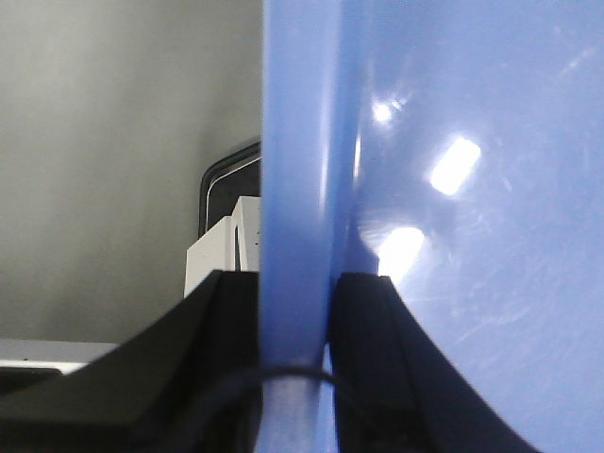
point (x=543, y=295) camera depth: 151 millimeters
range to point (x=196, y=97): 977 millimeters
point (x=560, y=132) camera depth: 136 millimeters
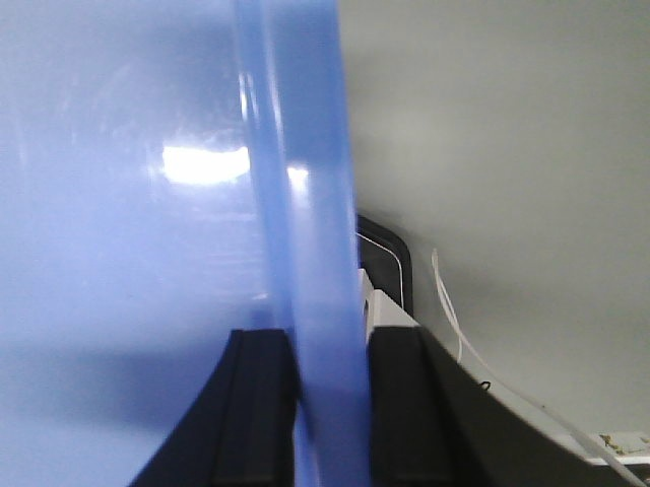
point (x=146, y=37) camera depth: 122 millimeters
range to point (x=432, y=416): 79 millimeters
point (x=206, y=271) camera depth: 134 millimeters
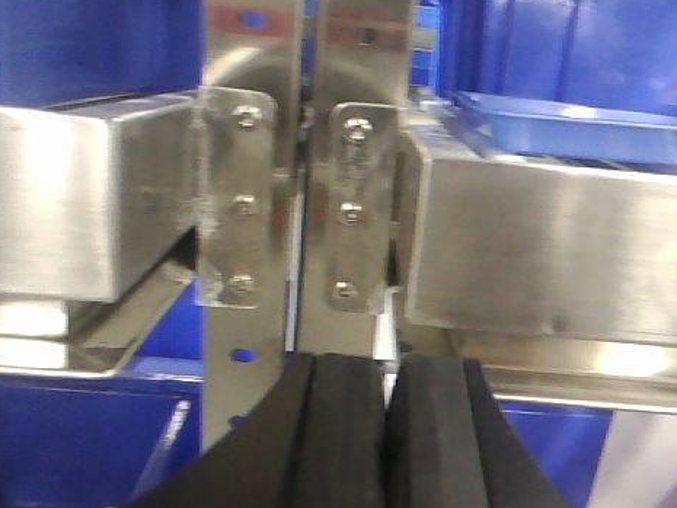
point (x=64, y=401) camera depth: 834 millimeters
range to point (x=363, y=307): 400 millimeters
point (x=208, y=13) camera depth: 355 millimeters
